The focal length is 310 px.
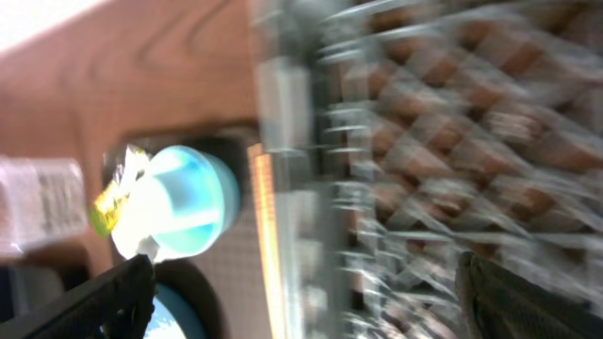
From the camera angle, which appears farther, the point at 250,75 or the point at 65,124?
the point at 65,124

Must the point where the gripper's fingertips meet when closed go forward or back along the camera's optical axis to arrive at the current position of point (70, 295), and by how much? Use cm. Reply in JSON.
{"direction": "back", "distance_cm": 2.4}

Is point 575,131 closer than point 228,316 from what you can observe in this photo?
Yes

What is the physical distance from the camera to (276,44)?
0.22m

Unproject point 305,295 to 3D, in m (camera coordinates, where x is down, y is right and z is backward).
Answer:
(0.097, 0.005, -0.233)

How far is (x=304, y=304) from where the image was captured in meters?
0.23

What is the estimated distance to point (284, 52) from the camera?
8.84 inches

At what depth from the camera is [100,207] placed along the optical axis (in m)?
0.44

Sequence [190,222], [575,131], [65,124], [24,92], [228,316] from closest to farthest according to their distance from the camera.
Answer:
[575,131] < [190,222] < [228,316] < [65,124] < [24,92]

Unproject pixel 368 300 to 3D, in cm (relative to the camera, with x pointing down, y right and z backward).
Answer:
(12.5, 6.6, -28.7)

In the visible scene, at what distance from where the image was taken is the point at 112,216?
1.391 ft

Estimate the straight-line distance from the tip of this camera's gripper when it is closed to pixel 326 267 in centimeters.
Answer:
18.0

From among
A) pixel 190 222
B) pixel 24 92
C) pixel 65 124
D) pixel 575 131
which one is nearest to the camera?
pixel 575 131

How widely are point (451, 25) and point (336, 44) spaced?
0.10 m

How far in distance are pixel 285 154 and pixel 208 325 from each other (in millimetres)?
295

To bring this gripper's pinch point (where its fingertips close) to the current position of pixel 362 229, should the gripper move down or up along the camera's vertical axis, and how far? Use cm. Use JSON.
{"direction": "down", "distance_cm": 2.2}

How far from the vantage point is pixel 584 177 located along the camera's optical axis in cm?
21.3

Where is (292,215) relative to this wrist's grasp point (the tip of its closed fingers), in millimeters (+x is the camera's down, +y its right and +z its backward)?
(-1, -4, -128)

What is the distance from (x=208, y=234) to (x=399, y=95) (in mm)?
240

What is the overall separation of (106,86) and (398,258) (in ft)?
1.51

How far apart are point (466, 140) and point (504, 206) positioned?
0.193ft

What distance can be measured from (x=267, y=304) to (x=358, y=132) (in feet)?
0.73

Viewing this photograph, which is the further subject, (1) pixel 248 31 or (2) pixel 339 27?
(1) pixel 248 31

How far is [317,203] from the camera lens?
0.26 metres

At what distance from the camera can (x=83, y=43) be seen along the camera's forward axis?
1.537 feet

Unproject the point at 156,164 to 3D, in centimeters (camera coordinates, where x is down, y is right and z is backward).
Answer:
(-0.4, -16.2, -34.7)

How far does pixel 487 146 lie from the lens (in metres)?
0.24
